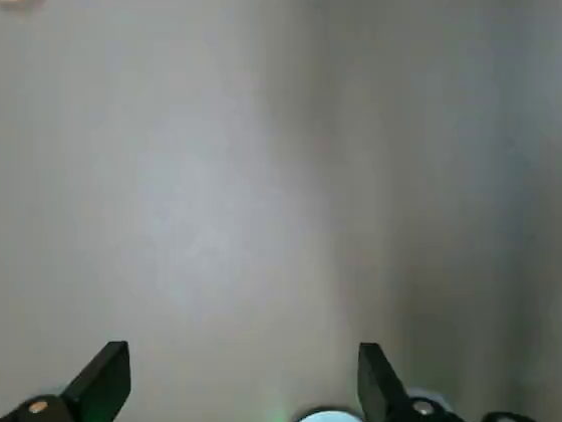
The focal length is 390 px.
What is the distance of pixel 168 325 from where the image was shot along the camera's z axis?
24.07 inches

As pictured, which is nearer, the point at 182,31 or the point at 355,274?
the point at 182,31

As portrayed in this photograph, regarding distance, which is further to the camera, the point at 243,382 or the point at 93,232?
the point at 243,382

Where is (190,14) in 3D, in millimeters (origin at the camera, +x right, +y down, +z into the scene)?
(-117, -252, 500)

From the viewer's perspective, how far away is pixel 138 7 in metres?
0.492

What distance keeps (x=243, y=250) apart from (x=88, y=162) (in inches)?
9.97

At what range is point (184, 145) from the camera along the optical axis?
542mm

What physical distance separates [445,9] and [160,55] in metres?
0.383

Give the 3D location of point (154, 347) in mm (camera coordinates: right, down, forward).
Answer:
(-207, 222, 619)

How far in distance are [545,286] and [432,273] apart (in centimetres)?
20.3

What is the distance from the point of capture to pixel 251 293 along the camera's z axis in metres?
0.611

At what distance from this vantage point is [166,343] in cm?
61.9

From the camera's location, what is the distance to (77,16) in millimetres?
487

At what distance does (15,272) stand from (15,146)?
19.1 cm

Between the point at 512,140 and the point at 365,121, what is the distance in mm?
225

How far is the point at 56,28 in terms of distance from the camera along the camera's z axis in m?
0.489

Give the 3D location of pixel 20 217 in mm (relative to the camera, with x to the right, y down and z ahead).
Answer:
(-376, 9, 545)

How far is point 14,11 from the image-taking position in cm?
47.9

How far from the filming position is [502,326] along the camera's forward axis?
2.202 ft

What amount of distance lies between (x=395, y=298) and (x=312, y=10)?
0.448m

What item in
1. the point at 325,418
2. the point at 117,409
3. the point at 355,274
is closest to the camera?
the point at 117,409

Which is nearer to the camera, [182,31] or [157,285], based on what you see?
[182,31]

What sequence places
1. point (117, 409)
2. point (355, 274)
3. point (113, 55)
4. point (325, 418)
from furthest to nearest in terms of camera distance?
point (325, 418), point (355, 274), point (113, 55), point (117, 409)
